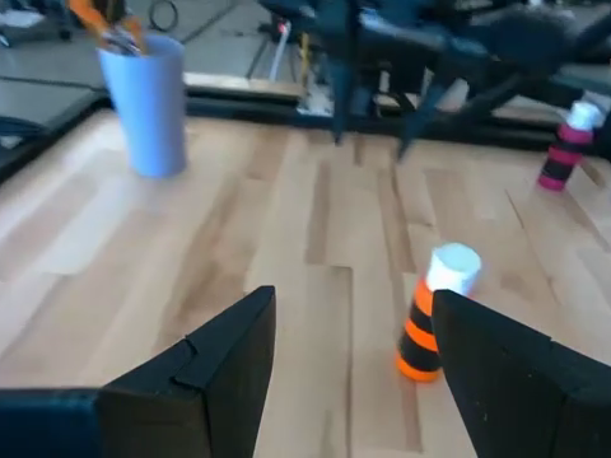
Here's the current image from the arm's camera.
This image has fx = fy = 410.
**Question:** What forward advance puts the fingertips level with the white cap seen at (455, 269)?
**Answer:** 106 mm

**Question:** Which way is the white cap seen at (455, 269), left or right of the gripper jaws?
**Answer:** right

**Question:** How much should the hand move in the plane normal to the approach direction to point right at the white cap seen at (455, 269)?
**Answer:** 64 mm right, 39 mm down

